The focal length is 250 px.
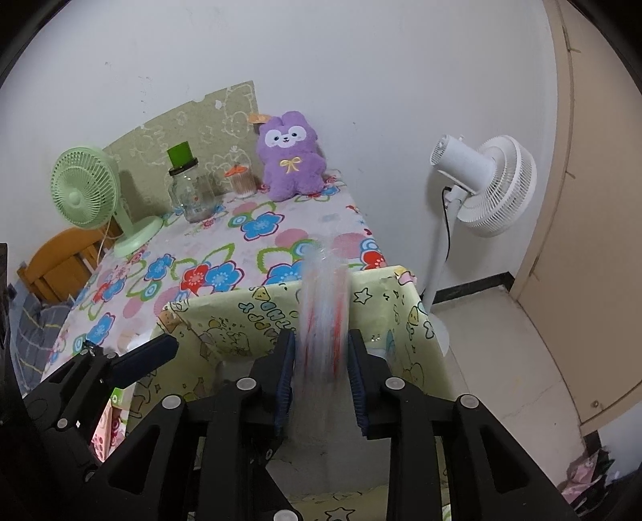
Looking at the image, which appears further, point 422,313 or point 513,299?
point 513,299

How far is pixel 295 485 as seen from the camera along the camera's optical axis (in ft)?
0.458

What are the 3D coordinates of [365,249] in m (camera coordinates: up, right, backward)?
(0.036, 0.066, -0.345)

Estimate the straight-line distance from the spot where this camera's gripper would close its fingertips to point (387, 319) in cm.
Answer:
8.5

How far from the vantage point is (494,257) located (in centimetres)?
92.4

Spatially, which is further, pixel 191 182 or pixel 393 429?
pixel 191 182

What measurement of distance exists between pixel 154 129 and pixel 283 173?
1.325ft

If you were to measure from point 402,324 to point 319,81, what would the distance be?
1.920ft

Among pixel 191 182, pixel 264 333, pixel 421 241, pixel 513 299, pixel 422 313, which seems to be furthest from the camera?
pixel 513 299

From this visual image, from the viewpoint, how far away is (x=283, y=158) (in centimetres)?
47.1

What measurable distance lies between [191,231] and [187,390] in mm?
410

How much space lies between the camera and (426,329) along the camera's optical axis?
129mm

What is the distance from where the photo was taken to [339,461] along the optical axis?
0.492 feet

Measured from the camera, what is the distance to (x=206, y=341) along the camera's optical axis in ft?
0.670

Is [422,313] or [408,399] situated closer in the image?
[408,399]

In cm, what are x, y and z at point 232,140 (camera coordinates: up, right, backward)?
(34.2, -22.0, -53.7)

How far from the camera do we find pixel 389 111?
20.58 inches

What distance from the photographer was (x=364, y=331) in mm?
203

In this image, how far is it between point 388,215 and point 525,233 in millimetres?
740

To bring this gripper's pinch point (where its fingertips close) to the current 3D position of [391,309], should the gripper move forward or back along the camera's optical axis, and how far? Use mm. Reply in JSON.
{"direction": "forward", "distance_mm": 55}

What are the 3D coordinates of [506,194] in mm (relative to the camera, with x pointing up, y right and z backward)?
(173, 403, -399)

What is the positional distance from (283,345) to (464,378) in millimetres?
1015

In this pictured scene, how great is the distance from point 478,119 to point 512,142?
8.24 inches

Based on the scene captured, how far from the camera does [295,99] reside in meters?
0.488

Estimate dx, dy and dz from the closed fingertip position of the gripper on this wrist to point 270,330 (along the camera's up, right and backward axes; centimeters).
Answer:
(-0.8, -4.0, -6.4)

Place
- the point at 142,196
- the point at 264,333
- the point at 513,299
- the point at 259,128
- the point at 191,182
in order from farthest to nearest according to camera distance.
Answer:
the point at 513,299 > the point at 142,196 > the point at 259,128 > the point at 191,182 > the point at 264,333

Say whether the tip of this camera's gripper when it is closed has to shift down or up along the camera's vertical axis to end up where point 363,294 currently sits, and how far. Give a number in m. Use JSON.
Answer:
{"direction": "up", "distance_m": 0.022}
